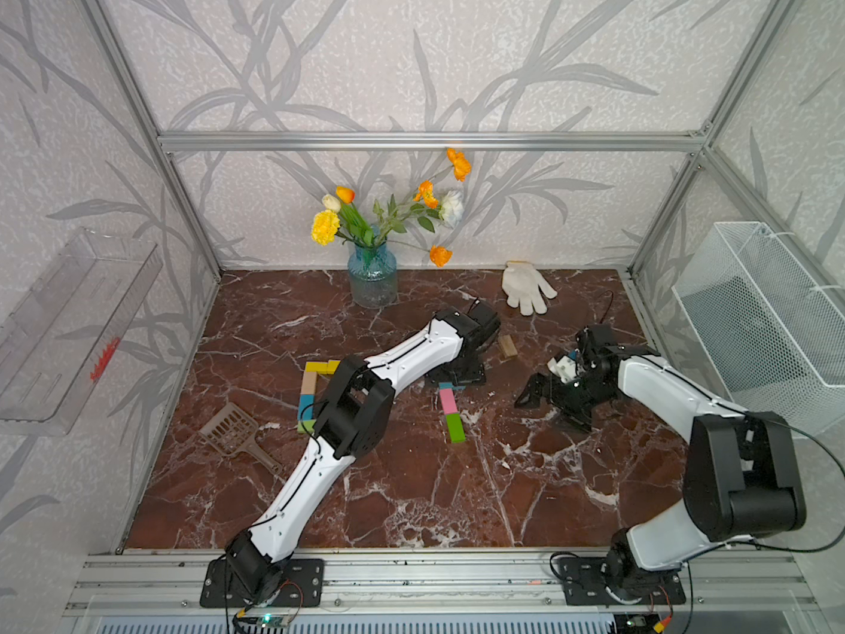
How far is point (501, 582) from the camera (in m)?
0.763
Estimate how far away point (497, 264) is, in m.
1.273
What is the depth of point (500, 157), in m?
1.021
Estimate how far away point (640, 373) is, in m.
0.618
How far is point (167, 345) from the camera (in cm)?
104.4
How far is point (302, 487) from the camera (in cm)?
63.7
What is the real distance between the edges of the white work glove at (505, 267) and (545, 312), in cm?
16.9
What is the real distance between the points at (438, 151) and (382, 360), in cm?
57.2
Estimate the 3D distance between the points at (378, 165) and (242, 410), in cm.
62.8
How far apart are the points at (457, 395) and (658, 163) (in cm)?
71.9
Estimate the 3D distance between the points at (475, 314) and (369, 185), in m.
0.448
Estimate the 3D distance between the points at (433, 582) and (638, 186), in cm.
98.8
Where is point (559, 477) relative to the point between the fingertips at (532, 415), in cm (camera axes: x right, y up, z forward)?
4.8, -11.8, -1.7
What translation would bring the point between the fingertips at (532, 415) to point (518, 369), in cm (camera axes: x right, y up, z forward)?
0.6, 7.4, 14.1
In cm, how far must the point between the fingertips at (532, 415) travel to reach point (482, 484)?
16.7
